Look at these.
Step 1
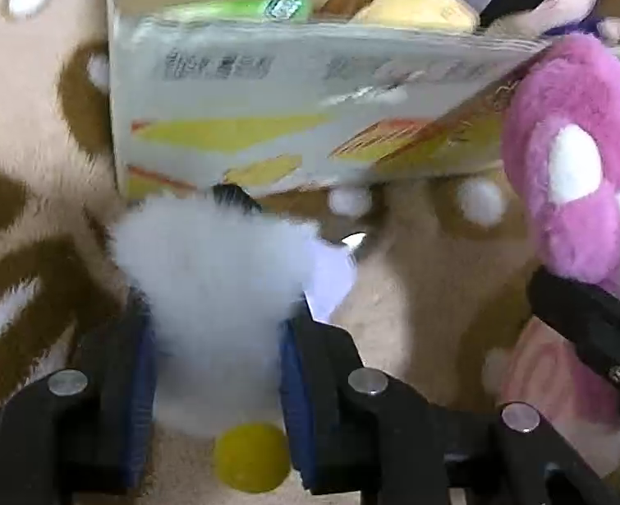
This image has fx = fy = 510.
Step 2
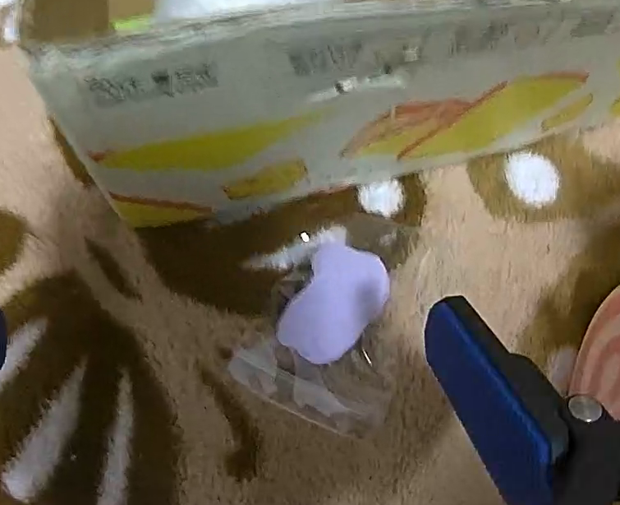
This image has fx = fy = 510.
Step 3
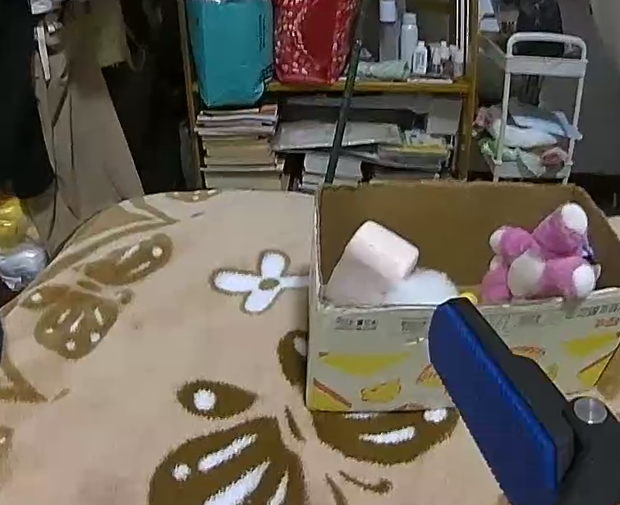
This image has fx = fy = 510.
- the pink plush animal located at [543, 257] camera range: 31.8 cm
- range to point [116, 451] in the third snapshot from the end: 6.8 cm
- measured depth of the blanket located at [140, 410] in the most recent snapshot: 35.1 cm
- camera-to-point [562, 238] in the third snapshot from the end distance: 11.7 cm
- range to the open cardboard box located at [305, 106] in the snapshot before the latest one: 11.6 cm
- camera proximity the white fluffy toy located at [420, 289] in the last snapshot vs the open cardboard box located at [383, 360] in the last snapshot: The open cardboard box
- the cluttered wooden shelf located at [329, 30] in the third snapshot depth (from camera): 105.2 cm
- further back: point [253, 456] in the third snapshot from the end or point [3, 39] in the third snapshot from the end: Point [3, 39] in the third snapshot from the end
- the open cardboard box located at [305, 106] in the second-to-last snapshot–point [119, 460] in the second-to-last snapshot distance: 13.4 cm
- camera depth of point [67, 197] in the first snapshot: 17.8 cm
